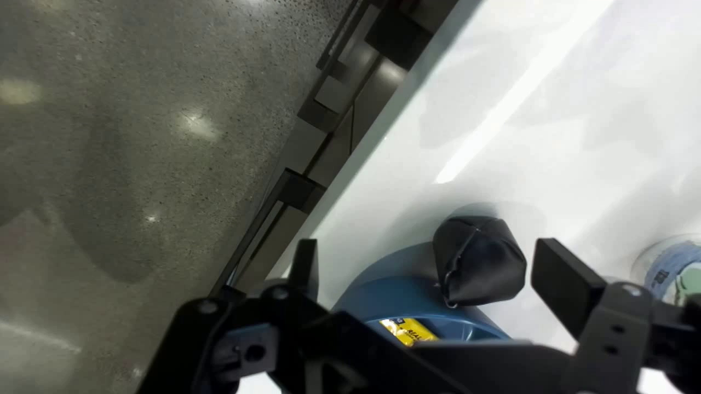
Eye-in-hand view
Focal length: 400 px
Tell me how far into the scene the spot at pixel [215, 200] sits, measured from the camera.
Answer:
133.6 cm
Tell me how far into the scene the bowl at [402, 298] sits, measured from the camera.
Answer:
25.3 cm
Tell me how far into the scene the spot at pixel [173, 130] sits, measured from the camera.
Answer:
120.8 cm
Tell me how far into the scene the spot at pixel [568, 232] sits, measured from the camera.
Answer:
27.6 cm
